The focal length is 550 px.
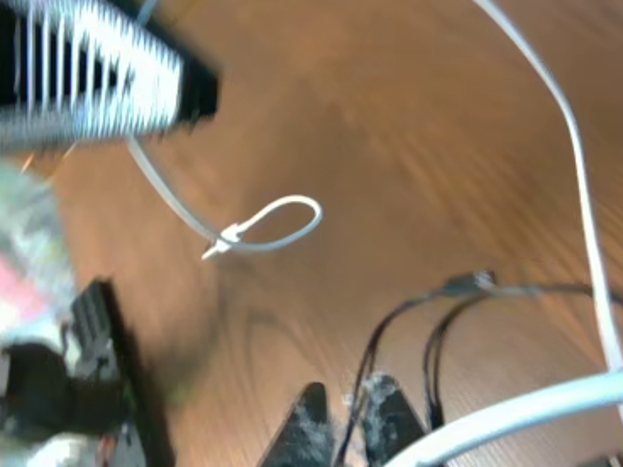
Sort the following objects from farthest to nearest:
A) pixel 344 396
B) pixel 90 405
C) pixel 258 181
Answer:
pixel 258 181, pixel 90 405, pixel 344 396

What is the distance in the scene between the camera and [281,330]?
0.556 metres

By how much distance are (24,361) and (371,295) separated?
1.125ft

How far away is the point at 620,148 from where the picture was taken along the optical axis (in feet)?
1.369

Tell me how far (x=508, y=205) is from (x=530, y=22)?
0.190 m

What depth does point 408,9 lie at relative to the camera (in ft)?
2.026

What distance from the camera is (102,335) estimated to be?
27.50 inches

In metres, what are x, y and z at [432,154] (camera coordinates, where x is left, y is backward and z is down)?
(-0.116, -0.523, -0.075)

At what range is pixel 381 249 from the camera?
519 mm

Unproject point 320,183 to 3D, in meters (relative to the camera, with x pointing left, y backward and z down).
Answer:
(-0.011, -0.599, -0.054)

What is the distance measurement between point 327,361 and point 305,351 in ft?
0.094

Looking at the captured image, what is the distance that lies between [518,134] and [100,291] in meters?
0.561

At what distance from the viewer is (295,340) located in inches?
21.29

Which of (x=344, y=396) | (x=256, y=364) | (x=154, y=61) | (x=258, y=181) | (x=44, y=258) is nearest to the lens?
(x=154, y=61)

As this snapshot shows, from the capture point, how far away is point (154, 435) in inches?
23.73

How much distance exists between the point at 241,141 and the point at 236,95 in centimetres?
8.5

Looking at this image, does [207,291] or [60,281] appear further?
[60,281]

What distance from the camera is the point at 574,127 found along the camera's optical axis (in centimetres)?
44.5

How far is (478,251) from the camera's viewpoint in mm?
458

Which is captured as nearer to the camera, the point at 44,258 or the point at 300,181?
the point at 300,181

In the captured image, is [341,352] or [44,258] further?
[44,258]

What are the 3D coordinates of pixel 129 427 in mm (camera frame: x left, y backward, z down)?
(196, -600, 209)
